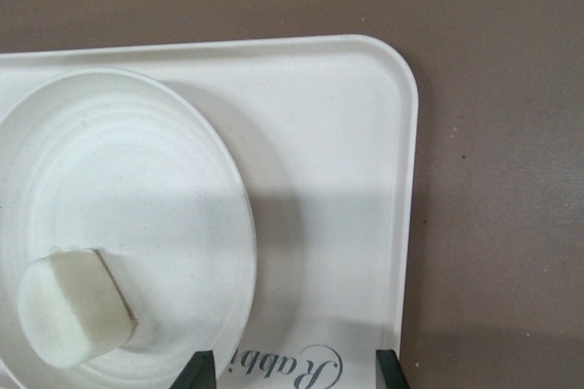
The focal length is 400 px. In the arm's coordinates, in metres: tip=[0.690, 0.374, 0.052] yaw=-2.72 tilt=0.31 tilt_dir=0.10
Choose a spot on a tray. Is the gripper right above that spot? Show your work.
Tray: at (312, 114)
Where the gripper would land: (327, 332)
Gap right in the image ~ -0.005 m
Gap up in the image ~ 0.115 m
Image right, in the arm's axes = (cos(yaw), sin(yaw)) = (cos(-2.72), sin(-2.72)) = (-0.912, -0.409)
Image up, in the arm's axes = (-sin(yaw), cos(yaw)) = (0.409, -0.912)
Move = gap right * image right + gap up * image up = -0.005 * (-0.912, -0.409) + 0.115 * (0.409, -0.912) = (0.052, -0.103) m
New position = tip + move = (0.690, 0.374) + (0.052, -0.103) = (0.742, 0.271) m
Distance to move = sqrt(0.052**2 + (-0.103)**2) = 0.115 m
Lined up (within 0.02 m)? 0.115 >= 0.02, so no
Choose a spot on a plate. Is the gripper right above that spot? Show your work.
Plate: at (106, 164)
Where the gripper would land: (327, 332)
Gap right in the image ~ -0.139 m
Gap up in the image ~ 0.096 m
Image right, in the arm's axes = (cos(yaw), sin(yaw)) = (cos(-2.72), sin(-2.72)) = (-0.912, -0.409)
Image up, in the arm's axes = (-sin(yaw), cos(yaw)) = (0.409, -0.912)
Move = gap right * image right + gap up * image up = -0.139 * (-0.912, -0.409) + 0.096 * (0.409, -0.912) = (0.166, -0.031) m
New position = tip + move = (0.690, 0.374) + (0.166, -0.031) = (0.856, 0.343) m
Distance to move = sqrt(0.166**2 + (-0.031)**2) = 0.169 m
Lined up (within 0.02 m)? 0.169 >= 0.02, so no
